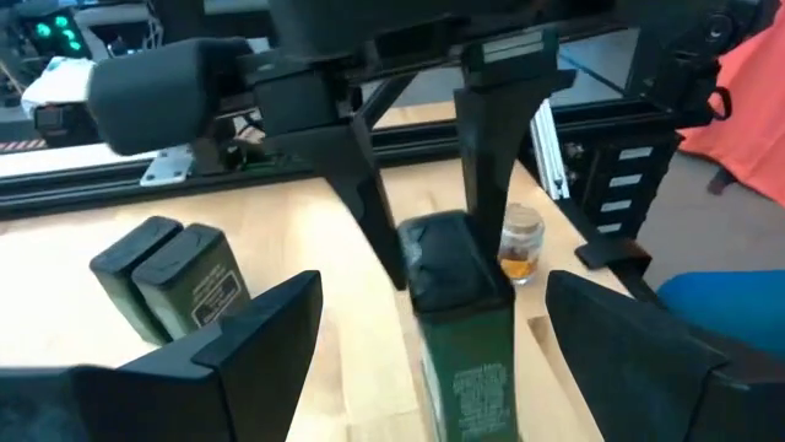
<question>If I wanted my jaws lined up with the small jar at (524, 226), how far would I slide sideways in centimetres?</question>
<answer>8.6 cm right, more or less.</answer>
<question>Distance the end effector must still advance to draw even with the small jar at (524, 226) in centimetres?</question>
<answer>About 18.6 cm.</answer>
